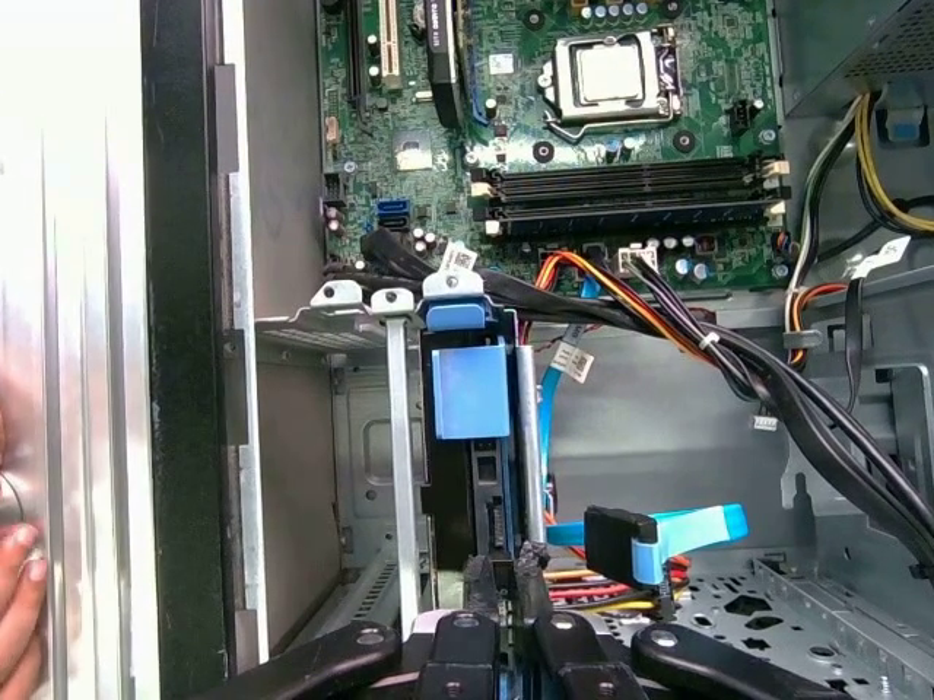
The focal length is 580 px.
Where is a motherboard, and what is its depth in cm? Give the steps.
Location: (517, 130)
Opposite edges: (324, 145), (781, 145)
Size in the image = 781 - 324 = 457 px
Actual size: about 24.5 cm
Depth = focal length * actual size / size in the image = 580 * 24.5 / 457 = 31.1 cm
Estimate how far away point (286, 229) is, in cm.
24.9
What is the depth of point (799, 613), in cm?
24.7
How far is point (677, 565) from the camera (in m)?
0.175
